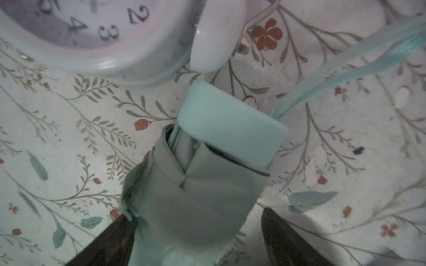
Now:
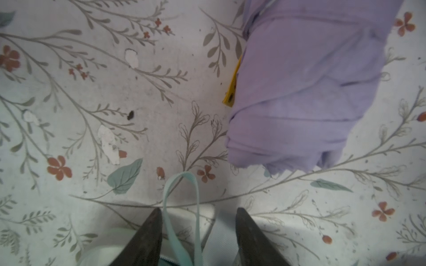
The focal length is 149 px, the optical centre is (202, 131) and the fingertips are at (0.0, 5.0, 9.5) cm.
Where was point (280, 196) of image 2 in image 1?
out of view
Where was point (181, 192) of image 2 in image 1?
[353, 235]
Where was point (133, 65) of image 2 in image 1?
[398, 104]
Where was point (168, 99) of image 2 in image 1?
[407, 153]
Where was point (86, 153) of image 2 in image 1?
[286, 164]
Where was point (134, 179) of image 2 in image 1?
[317, 206]
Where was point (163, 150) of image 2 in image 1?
[365, 194]
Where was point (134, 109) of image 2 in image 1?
[365, 147]
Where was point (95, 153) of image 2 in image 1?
[295, 168]
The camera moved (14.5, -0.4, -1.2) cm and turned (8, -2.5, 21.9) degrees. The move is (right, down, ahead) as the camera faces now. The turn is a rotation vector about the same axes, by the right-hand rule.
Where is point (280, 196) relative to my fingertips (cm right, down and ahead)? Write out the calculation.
In image 1: out of view, so can't triangulate
Estimated depth ≈ 9.9 cm
Right of the camera ≈ 5.2 cm
Down from the camera ≈ 4.0 cm
Offset = (right, down, depth) − fingertips = (5.2, 4.0, 9.9) − (0.0, 5.0, 9.5) = (5.2, -1.0, 0.4) cm
Would the fingertips close on that exact spot? no
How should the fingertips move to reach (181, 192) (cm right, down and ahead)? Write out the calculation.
In image 1: (353, 235)
Lens distortion: small
Corrected for the turn = (353, 235) rotated by (-8, 2.5, -21.9) degrees = (418, 197)
Disparity in x = 418 − 181 = 237 px
Pixels from centre = 418 − 202 = 216 px
Depth = (focal length × move right − pixels from centre × move ahead) ÷ disparity = (149 × 14.5 − 216 × (-1.2)) ÷ 237 = (2160.5 − (-259.2)) ÷ 237 = 2419.7 ÷ 237 = 10.2 cm
Right of the camera ≈ -1.4 cm
Down from the camera ≈ 3.9 cm
Offset = (right, down, depth) − fingertips = (-1.4, 3.9, 10.2) − (0.0, 5.0, 9.5) = (-1.4, -1.1, 0.7) cm
Would the fingertips close on that exact spot? maybe
